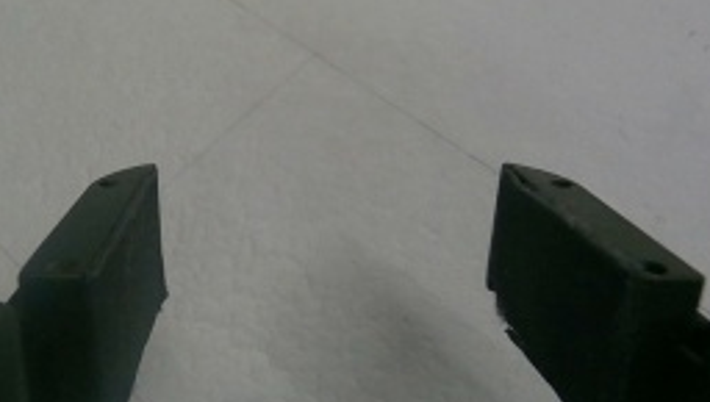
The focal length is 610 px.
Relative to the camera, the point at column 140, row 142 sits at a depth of 5.8 inches.
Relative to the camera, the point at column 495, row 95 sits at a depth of 6.4 inches.
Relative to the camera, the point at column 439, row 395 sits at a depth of 5.0 inches.
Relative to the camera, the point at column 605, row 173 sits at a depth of 6.1 inches.
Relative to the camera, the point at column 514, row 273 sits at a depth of 3.8 inches.
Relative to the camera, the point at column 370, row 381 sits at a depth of 5.0 inches.
